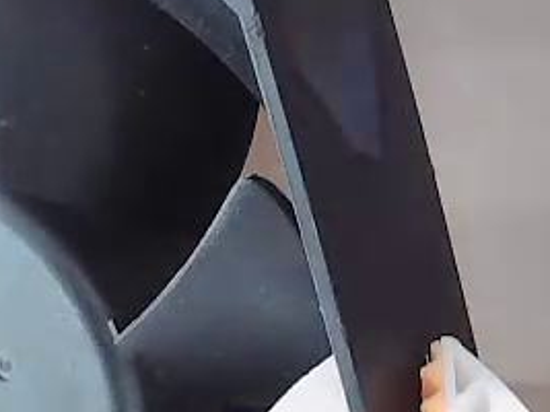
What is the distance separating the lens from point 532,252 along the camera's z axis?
21.6cm

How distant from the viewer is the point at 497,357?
0.735 feet

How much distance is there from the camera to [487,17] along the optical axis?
20.9 centimetres

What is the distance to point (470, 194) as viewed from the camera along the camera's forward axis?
21.9cm

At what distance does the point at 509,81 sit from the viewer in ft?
0.689
